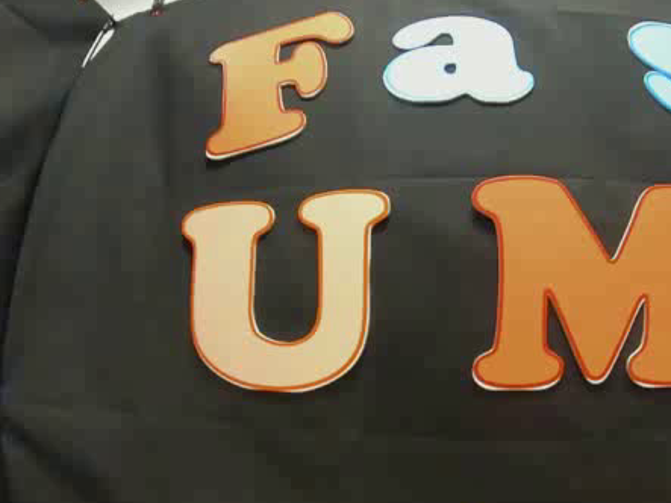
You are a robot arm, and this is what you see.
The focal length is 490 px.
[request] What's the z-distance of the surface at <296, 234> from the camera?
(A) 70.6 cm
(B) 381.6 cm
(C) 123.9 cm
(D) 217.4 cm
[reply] A
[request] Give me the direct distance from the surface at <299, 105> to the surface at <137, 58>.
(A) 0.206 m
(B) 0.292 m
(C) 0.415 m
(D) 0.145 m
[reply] C
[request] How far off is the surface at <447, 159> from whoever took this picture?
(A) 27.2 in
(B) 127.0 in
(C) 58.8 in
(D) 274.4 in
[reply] A
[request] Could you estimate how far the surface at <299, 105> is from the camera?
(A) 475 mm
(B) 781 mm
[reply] B
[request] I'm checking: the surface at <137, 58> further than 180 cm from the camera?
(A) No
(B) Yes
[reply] A
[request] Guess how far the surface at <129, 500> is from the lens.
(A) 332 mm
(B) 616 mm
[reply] B
